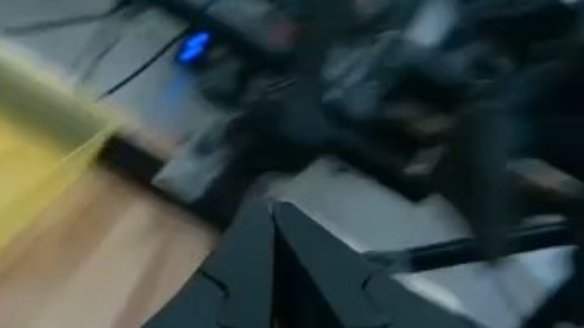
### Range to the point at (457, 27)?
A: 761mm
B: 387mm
B: 387mm

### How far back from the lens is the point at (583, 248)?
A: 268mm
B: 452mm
A: 268mm

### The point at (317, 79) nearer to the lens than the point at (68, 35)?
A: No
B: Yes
B: Yes

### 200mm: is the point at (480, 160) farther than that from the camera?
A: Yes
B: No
A: Yes

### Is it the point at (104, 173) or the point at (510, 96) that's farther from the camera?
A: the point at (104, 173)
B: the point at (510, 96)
A: the point at (104, 173)

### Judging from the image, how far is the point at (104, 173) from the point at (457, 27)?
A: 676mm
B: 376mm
B: 376mm

